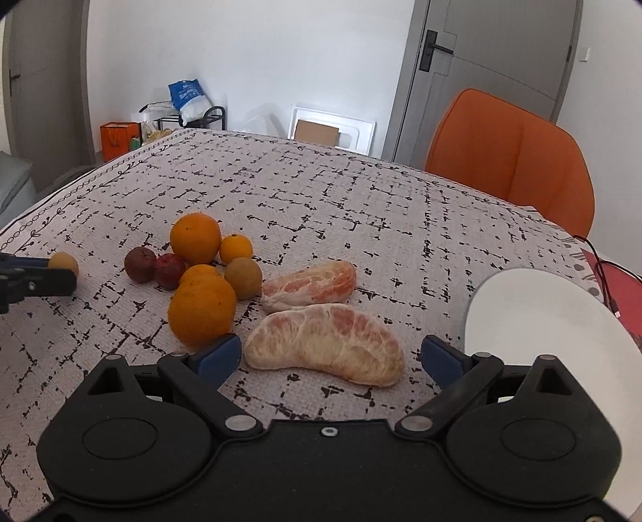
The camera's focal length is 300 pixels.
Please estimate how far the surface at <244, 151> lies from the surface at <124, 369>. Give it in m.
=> The distance is about 0.375 m.
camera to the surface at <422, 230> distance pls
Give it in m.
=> Looks like 0.279 m.
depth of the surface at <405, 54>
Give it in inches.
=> It's about 47.2 in away.
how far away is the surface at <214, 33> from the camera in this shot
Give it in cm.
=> Depth: 132.5 cm.
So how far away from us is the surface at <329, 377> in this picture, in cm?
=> Close to 15.6 cm.
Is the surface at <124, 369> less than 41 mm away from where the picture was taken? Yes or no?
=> no
